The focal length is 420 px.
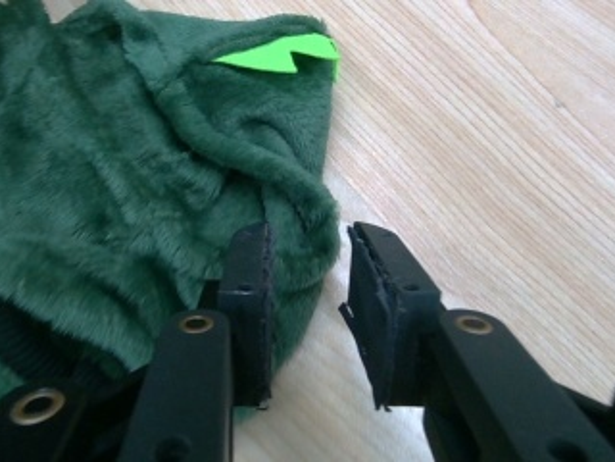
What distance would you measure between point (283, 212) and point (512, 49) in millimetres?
118

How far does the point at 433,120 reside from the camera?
0.516ft

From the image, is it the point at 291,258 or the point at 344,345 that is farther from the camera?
the point at 344,345

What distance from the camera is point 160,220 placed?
11.5 centimetres

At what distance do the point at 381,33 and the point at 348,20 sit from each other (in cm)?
1.4

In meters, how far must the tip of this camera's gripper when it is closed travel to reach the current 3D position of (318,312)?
0.026

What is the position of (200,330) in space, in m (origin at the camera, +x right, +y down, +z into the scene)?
(-0.018, 0.016, 0.067)

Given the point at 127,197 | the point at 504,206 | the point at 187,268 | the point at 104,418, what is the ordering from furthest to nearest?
the point at 504,206 > the point at 127,197 > the point at 187,268 > the point at 104,418

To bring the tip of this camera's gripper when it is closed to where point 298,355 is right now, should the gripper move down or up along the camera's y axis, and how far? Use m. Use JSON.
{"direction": "down", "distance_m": 0.033}

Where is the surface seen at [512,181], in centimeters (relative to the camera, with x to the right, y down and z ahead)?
(7.2, -1.7, 15.2)

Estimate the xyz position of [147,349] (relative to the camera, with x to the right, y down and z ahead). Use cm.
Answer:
(-3.7, 2.7, 9.4)

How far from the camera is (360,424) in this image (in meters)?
0.127

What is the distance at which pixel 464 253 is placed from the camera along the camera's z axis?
14.4 cm

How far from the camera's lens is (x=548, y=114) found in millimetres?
160

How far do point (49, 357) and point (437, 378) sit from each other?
0.265ft

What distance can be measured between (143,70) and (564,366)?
0.167 metres

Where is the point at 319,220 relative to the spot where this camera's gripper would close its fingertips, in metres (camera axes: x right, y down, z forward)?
(0.003, -0.009, 0.003)

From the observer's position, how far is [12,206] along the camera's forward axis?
0.329 ft

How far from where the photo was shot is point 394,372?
0.259ft

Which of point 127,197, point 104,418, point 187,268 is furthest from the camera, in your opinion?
point 127,197

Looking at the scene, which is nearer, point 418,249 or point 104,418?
point 104,418

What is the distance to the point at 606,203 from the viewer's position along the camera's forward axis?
0.498ft

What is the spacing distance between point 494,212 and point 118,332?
0.125 metres

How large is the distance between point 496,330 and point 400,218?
78 millimetres

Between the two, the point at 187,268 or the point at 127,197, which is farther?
the point at 127,197

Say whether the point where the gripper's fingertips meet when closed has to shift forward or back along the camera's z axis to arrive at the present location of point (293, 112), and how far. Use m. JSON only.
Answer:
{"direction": "forward", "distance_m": 0.028}

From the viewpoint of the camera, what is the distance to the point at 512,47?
0.551ft
